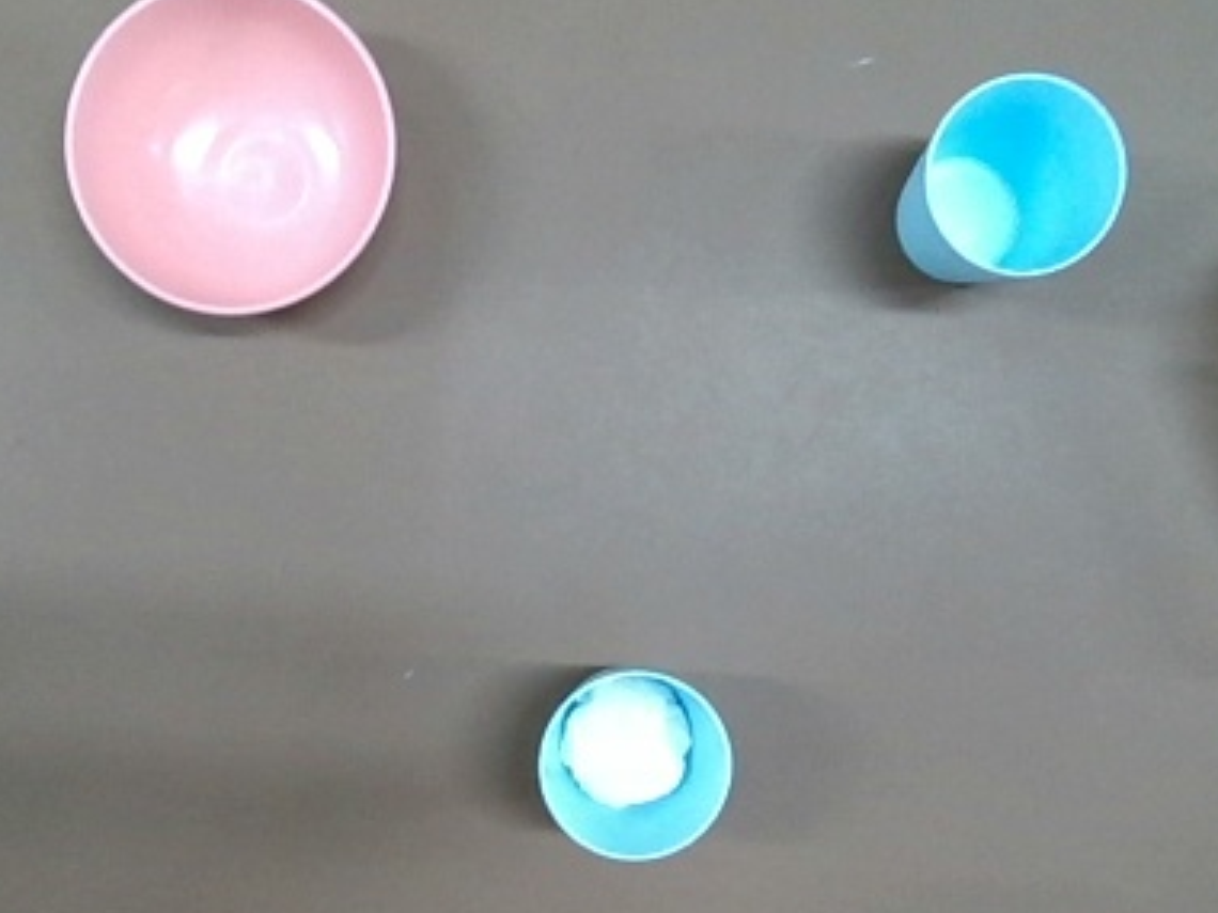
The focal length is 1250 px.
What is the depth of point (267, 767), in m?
0.574
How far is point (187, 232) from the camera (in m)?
0.535
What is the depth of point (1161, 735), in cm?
56.7
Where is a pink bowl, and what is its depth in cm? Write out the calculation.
Position in the image: (232, 139)
Edge pixels: (112, 25), (347, 261)
Apparent size = √((347 − 112)² + (261 − 25)²) = 333 px
Actual size ≈ 13.1 cm
Depth = focal length × actual size / apparent size = 1250 × 13.1 / 333 = 49.2 cm
